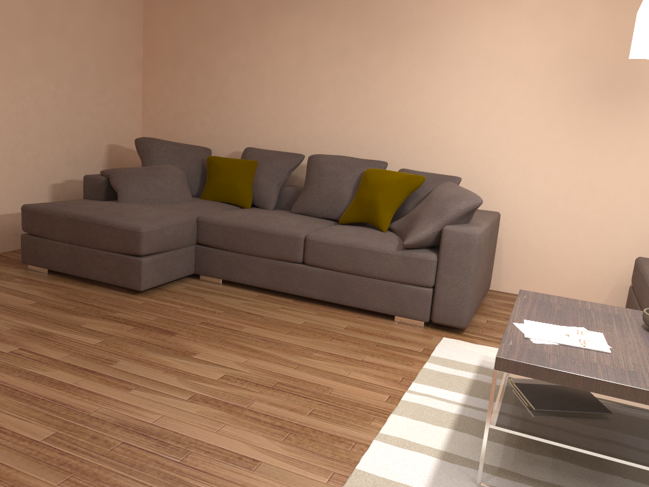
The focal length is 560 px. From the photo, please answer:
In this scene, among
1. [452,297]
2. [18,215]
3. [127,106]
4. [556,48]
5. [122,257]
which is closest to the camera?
[452,297]

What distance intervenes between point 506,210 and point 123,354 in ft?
11.4

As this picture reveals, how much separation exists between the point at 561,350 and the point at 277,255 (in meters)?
2.54

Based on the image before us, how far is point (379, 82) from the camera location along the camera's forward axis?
5345 mm

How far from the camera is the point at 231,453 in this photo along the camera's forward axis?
2.35m

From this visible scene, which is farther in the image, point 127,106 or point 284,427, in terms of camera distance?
point 127,106

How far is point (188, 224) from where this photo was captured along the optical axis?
15.0ft

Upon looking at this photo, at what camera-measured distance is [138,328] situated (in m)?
3.62

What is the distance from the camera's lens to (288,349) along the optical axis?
11.4 feet

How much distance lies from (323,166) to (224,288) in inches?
55.8

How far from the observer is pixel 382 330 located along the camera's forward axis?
3945 millimetres

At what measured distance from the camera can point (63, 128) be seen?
5.55 meters

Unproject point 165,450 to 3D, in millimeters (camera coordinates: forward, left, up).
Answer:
(2329, 658, -858)

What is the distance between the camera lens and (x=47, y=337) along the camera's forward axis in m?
3.35

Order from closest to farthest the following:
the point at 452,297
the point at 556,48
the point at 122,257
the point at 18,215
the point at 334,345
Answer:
the point at 334,345 → the point at 452,297 → the point at 122,257 → the point at 556,48 → the point at 18,215

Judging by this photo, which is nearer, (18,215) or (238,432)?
(238,432)

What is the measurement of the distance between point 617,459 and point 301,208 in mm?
3480

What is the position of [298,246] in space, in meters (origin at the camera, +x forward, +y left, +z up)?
(4.33, 0.20, -0.02)

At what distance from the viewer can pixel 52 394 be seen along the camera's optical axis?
270 centimetres

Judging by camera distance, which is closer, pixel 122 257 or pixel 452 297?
pixel 452 297

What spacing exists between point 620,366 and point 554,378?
0.96 feet

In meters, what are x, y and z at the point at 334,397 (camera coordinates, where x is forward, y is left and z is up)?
(2.90, -0.05, -0.80)

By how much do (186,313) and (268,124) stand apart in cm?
263
